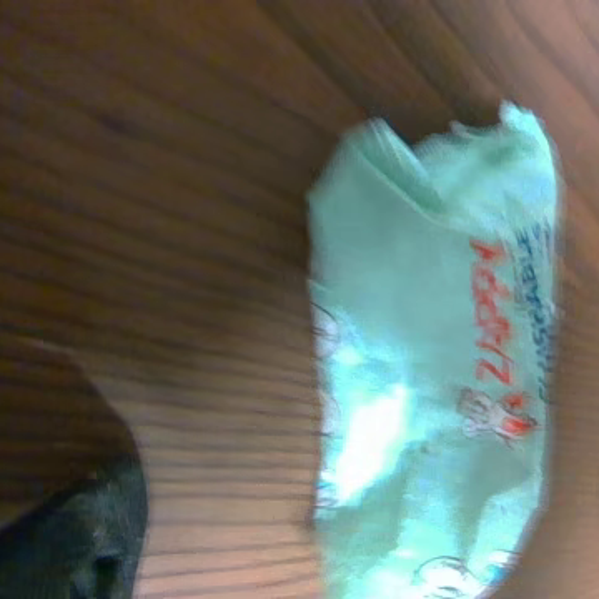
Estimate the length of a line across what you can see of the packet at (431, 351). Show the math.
Real size ≈ 5.0 cm
Edges: (316, 351), (551, 351)
Size in the image = 551 - 316 = 235 px
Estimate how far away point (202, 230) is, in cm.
9.5
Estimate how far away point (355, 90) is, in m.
0.110
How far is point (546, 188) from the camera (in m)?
0.112
